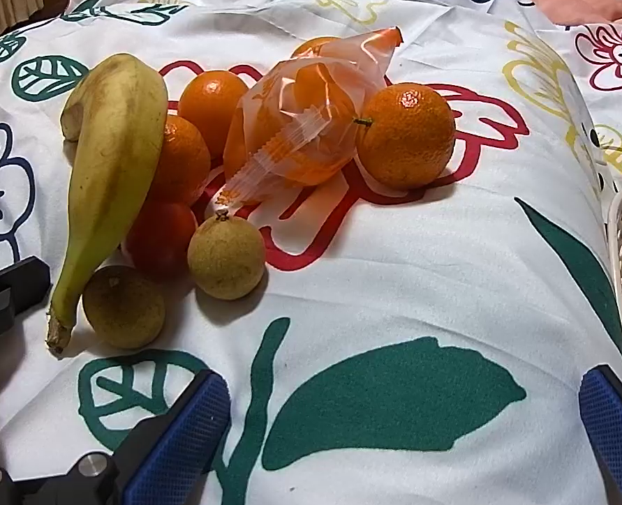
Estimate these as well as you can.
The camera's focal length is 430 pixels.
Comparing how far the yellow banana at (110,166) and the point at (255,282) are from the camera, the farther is the point at (255,282).
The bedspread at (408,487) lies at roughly 0.080 metres from the camera.
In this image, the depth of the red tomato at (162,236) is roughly 0.145 metres.
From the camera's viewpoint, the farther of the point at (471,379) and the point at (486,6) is the point at (486,6).
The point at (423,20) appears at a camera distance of 0.272 metres.
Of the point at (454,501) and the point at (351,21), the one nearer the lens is the point at (454,501).
